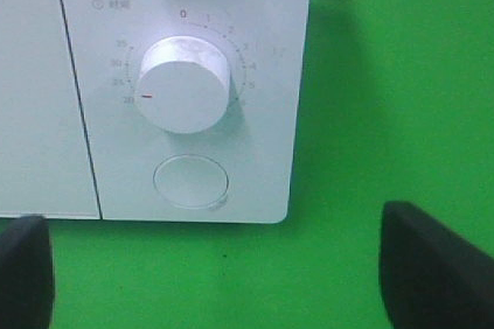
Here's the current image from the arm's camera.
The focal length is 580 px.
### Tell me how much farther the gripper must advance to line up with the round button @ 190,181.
The round button @ 190,181: 14 cm.

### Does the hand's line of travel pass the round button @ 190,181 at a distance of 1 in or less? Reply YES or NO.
NO

